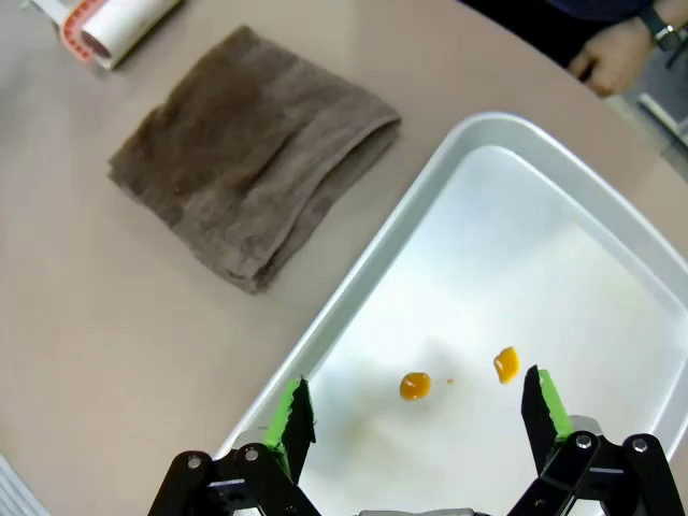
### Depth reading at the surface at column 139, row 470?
231 millimeters.

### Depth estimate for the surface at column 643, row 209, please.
256 millimeters.

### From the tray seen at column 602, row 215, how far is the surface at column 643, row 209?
58 millimeters.

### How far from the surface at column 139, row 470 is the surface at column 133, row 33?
353 millimeters.

